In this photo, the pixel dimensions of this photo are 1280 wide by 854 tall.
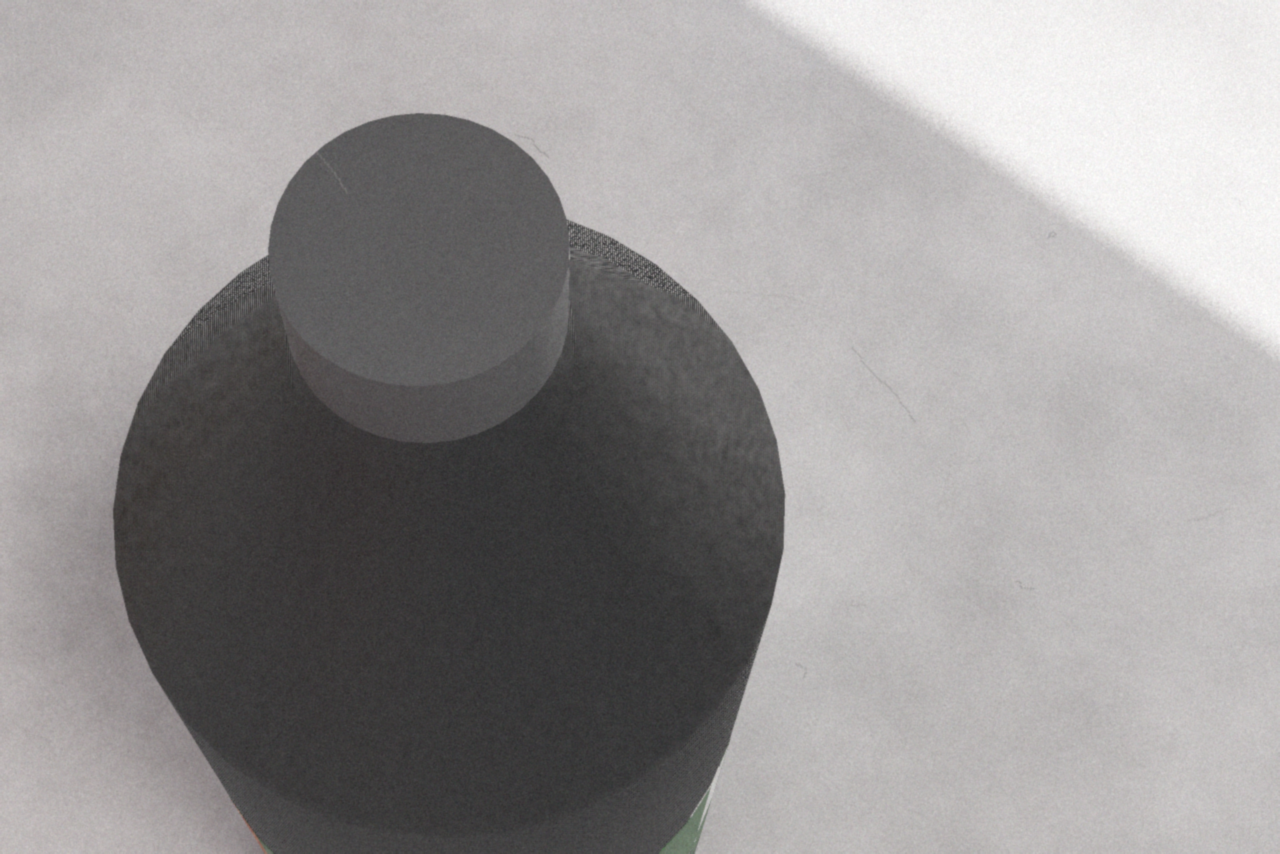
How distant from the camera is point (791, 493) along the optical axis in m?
0.554

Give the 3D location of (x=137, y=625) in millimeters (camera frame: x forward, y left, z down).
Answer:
(296, 64, 25)

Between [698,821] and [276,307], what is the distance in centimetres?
16.0

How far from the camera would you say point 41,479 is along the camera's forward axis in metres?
0.548

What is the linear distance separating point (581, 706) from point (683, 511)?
0.087 feet

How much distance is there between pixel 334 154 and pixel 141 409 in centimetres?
8.2

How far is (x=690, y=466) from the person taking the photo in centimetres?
28.0

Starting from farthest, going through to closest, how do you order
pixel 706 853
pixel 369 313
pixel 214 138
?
1. pixel 214 138
2. pixel 706 853
3. pixel 369 313

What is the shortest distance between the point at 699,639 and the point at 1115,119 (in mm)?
341

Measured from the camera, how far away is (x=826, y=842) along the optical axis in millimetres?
525

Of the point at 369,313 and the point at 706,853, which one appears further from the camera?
the point at 706,853

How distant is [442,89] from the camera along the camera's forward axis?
589 mm

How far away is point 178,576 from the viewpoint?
0.284m

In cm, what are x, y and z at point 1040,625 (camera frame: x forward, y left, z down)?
(54.4, -9.4, 4.6)

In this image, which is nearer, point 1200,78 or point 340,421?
point 340,421

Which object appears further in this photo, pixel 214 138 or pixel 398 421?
pixel 214 138

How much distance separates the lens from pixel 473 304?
0.230 meters

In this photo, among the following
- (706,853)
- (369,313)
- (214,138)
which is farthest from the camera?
(214,138)

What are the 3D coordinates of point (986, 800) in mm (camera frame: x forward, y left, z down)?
(529, -79, 85)

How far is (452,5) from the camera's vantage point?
1.962 feet

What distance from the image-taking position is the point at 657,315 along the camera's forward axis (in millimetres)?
288

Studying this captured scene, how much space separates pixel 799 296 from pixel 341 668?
0.315 meters

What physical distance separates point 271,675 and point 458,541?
0.037 metres
